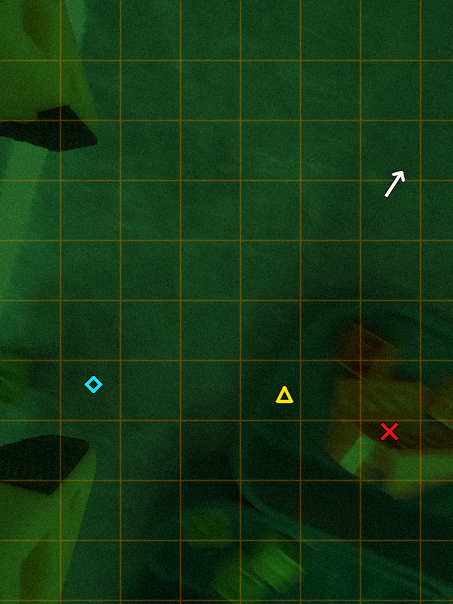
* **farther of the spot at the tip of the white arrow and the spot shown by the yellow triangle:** The spot shown by the yellow triangle.
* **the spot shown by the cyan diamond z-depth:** 0.311 m.
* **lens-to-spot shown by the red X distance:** 0.314 m.
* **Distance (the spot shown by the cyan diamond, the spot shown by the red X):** 0.232 m.
